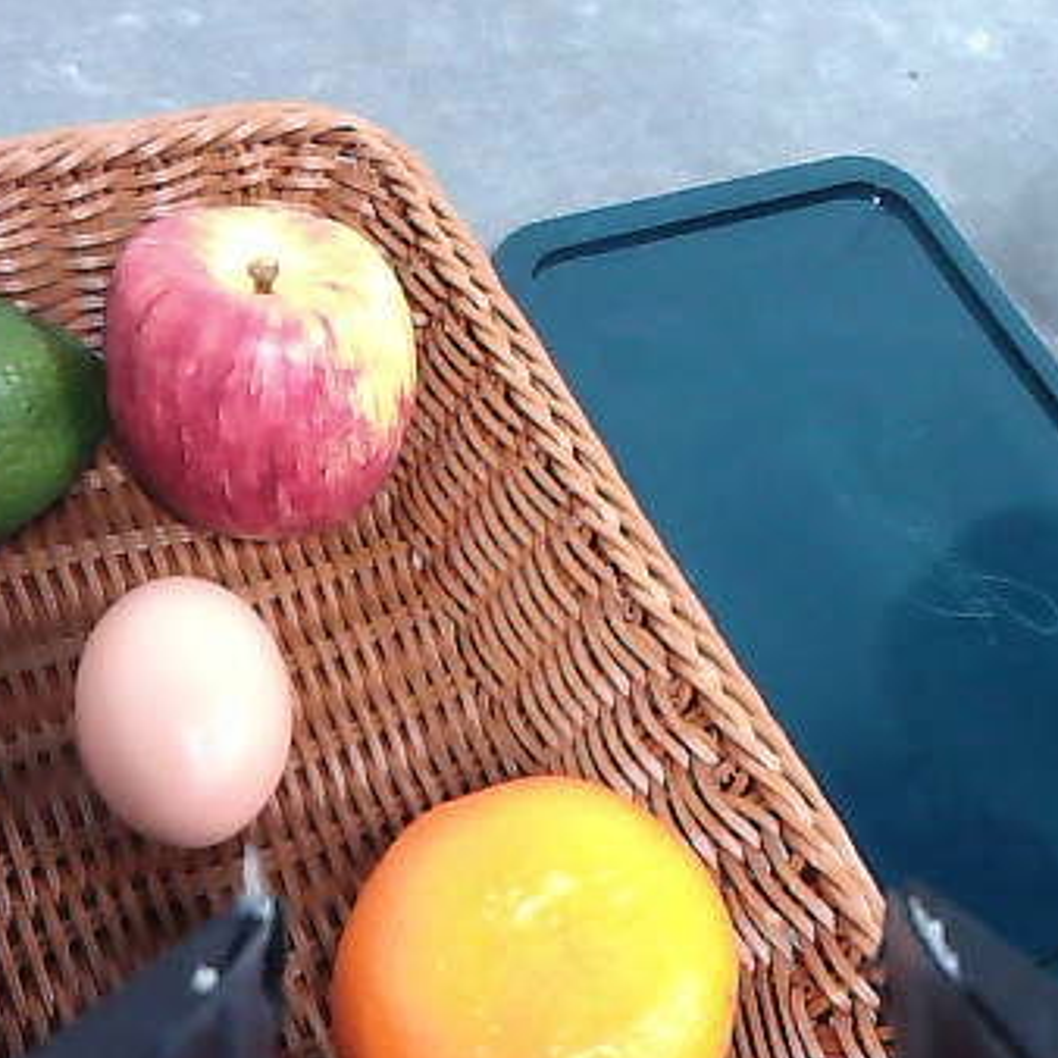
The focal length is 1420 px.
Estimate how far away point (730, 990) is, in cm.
26.7
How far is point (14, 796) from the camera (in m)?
0.310
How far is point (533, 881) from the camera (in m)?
0.261
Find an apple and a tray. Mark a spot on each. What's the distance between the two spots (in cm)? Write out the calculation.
Apple: pixel (261, 364), depth ≈ 30.3 cm
Tray: pixel (934, 564), depth ≈ 40.9 cm
Difference in the image plane ≈ 17.3 cm
Depth difference = 40.9 − 30.3 = 10.6 cm
Distance = √(difference in the image plane² + depth difference²) = √(17.3² + 10.6²) = 20.3 cm
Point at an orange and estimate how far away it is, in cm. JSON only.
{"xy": [533, 987], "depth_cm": 25.2}
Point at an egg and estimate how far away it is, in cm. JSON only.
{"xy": [186, 712], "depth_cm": 28.7}
